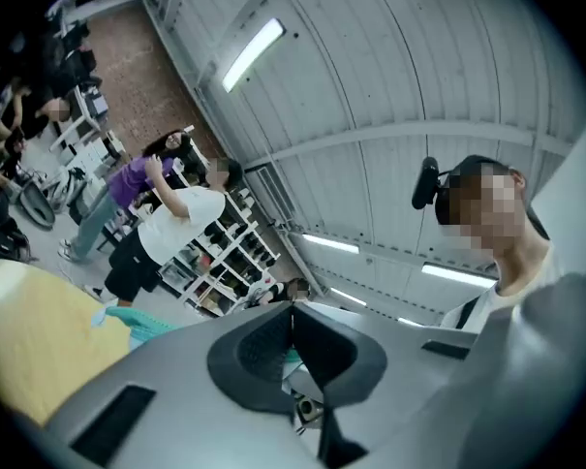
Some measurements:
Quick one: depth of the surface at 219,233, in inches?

91.8 inches

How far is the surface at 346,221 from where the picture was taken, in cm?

256.3 centimeters

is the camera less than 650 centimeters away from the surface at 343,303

yes

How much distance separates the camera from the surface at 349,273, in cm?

387.9 centimeters

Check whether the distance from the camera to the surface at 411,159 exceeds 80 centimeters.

yes

